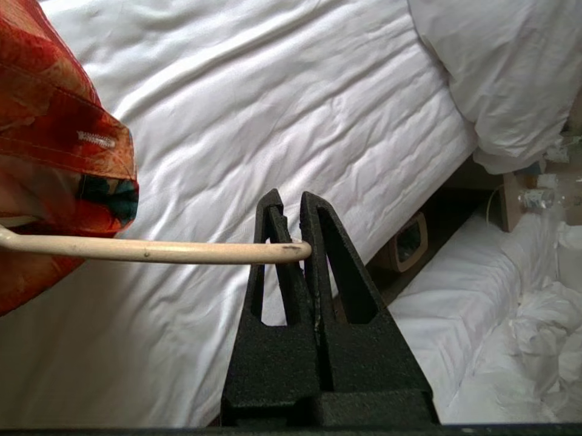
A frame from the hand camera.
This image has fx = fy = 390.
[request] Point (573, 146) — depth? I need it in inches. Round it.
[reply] 62 in
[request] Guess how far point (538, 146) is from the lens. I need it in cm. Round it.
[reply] 100 cm
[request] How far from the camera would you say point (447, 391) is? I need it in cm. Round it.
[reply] 110 cm
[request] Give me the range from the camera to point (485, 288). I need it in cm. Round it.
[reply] 131 cm
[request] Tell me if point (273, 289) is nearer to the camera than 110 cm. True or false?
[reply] true
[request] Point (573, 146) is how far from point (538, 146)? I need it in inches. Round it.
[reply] 30 in
